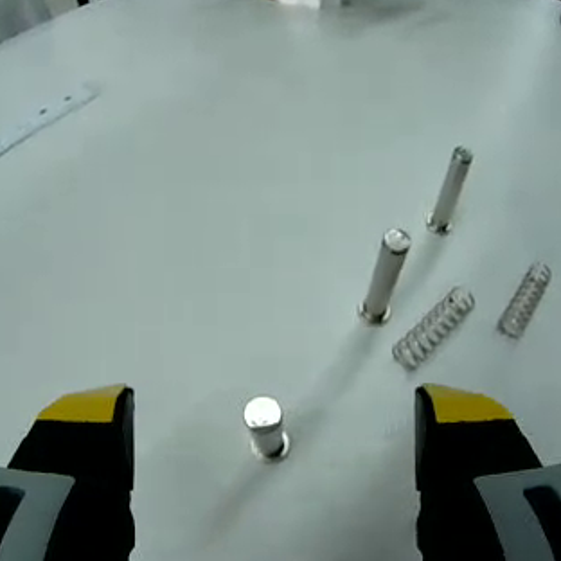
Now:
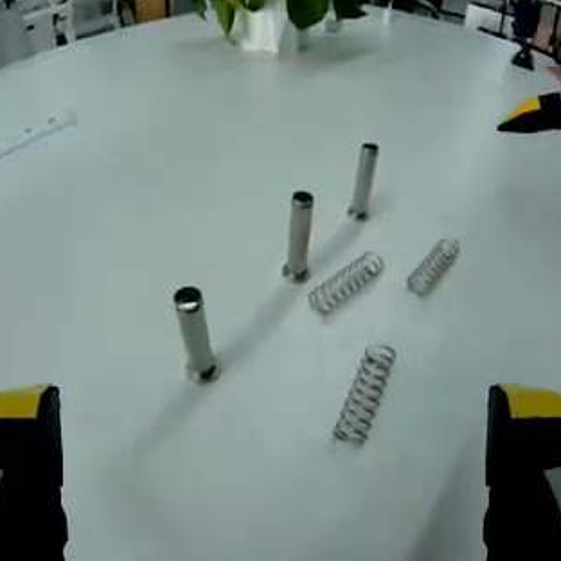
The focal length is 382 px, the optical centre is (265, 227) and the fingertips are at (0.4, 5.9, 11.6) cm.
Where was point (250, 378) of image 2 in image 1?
[327, 454]
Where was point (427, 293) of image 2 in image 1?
[518, 336]
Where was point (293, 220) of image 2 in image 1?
[380, 264]
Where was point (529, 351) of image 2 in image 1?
out of view
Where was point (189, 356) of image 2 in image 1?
[256, 438]
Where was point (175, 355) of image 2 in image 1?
[240, 425]
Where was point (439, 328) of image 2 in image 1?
[532, 381]
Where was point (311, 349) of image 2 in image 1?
[397, 415]
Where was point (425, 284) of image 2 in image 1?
[517, 325]
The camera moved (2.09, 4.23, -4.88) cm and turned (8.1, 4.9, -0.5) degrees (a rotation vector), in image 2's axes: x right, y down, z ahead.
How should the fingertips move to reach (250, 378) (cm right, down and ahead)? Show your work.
In image 1: (327, 454)
Lens distortion: too large to triangulate
Depth ≈ 17.7 cm
Right of the camera ≈ -0.7 cm
Down from the camera ≈ 7.4 cm
From the fingertips = (right, down, depth) - fingertips = (-0.7, 7.4, 17.7) - (0.4, 5.9, 11.6) = (-1.1, 1.5, 6.1) cm
Is that point where the fingertips would close? no
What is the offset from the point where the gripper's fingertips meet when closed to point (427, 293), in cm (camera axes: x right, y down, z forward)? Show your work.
In image 1: (518, 336)
Lens distortion: too large to triangulate
Depth ≈ 22.0 cm
Right of the camera ≈ 10.1 cm
Down from the camera ≈ 4.1 cm
From the fingertips = (right, down, depth) - fingertips = (10.1, 4.1, 22.0) - (0.4, 5.9, 11.6) = (9.7, -1.8, 10.4) cm
Is that point where the fingertips would close? no
